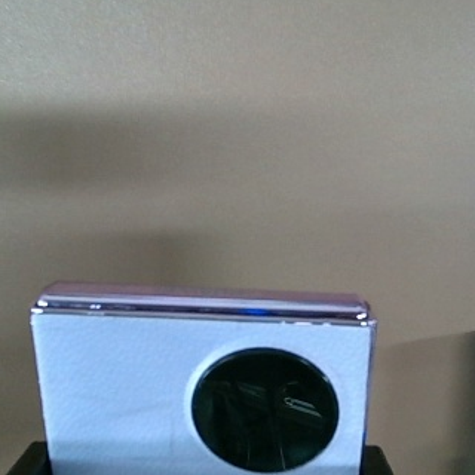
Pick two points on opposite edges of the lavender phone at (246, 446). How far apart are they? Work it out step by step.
Physical size ≈ 7.1 cm
Edges: (47, 438), (360, 451)
Size in the image = √((360 - 47)² + (451 - 438)²) = 313 px
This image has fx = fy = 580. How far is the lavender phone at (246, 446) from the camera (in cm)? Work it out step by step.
Depth = focal length · physical size / size in the image = 580 · 7.1 / 313 = 13.2 cm
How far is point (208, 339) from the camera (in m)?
0.12
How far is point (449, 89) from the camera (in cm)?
27.6
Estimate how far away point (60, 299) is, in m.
0.12
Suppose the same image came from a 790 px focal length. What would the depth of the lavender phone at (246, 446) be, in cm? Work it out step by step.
Depth = focal length · physical size / size in the image = 790 · 7.1 / 313 = 17.9 cm
